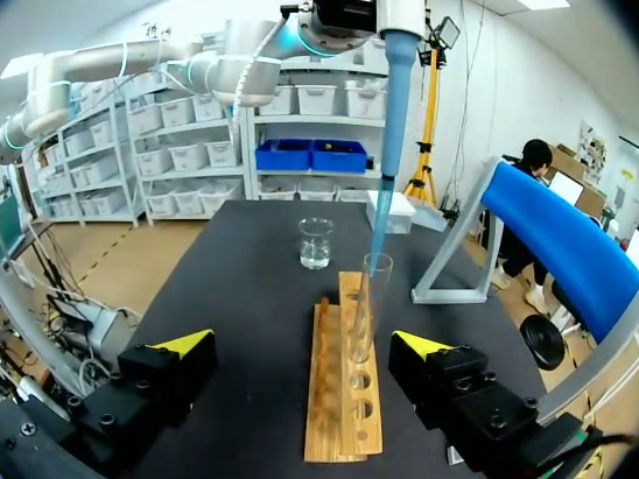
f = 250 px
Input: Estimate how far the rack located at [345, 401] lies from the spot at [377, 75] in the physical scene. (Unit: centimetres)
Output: About 206.5 cm.
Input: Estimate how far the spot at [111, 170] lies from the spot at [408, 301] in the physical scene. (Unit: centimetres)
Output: About 318.9 cm.
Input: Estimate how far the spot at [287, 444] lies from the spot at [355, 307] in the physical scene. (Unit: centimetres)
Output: About 18.7 cm.
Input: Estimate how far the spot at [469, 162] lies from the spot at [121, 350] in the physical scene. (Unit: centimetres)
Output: About 324.1 cm.
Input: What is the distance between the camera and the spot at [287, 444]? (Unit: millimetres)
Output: Around 204 mm.
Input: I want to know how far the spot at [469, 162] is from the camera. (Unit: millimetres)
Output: About 2241 mm from the camera.
